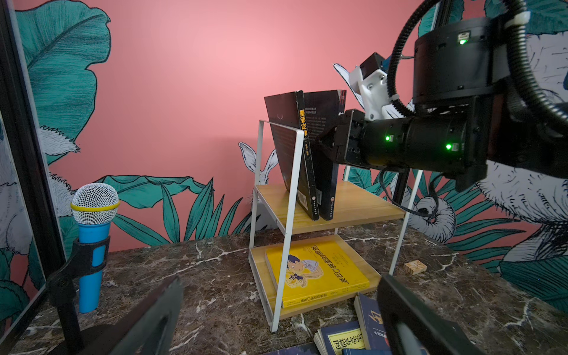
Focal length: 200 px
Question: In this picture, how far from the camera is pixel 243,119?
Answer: ~23.8 inches

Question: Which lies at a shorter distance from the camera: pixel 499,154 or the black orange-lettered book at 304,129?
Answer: pixel 499,154

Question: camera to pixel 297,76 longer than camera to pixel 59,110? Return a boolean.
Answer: true

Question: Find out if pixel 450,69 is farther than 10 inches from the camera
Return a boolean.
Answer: false

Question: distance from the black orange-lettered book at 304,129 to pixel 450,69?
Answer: ~6.8 inches

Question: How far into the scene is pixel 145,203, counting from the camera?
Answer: ~21.7 inches

